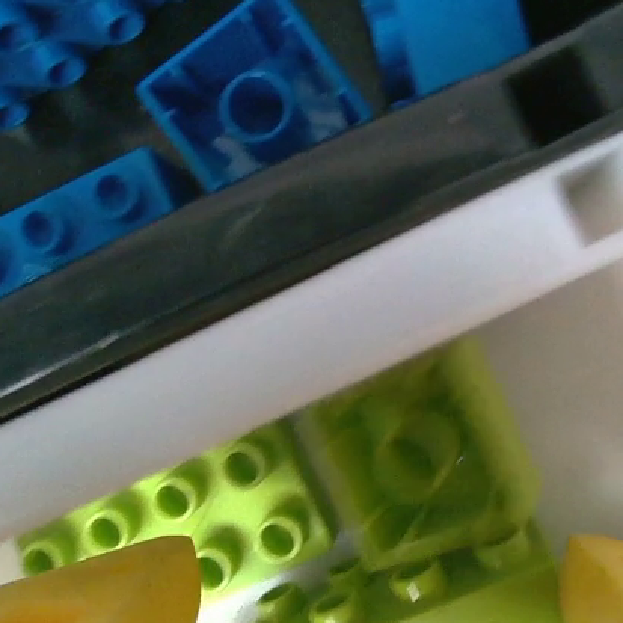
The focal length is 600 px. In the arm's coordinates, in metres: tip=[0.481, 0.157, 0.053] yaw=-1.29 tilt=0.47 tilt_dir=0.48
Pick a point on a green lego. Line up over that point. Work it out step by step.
Green lego: pixel (427, 459)
Going straight down, the gripper lands at: (387, 537)
Error right in the picture ≈ 0.008 m
Error up in the picture ≈ 0.013 m
Picture right, in the arm's axes = (cos(yaw), sin(yaw)) = (cos(-1.29), sin(-1.29)) = (0.277, -0.961)
Picture up, in the arm's axes = (-sin(yaw), cos(yaw)) = (0.961, 0.277)
Move = error right * picture right + error up * picture up = 0.008 * (0.277, -0.961) + 0.013 * (0.961, 0.277) = (0.015, -0.004) m
Goal = tip + move = (0.481, 0.157) + (0.015, -0.004) = (0.496, 0.153) m
Length of the move = sqrt(0.015^2 + (-0.004)^2) = 0.016 m
Lined up already (within 0.02 m)? 0.016 < 0.02, so yes
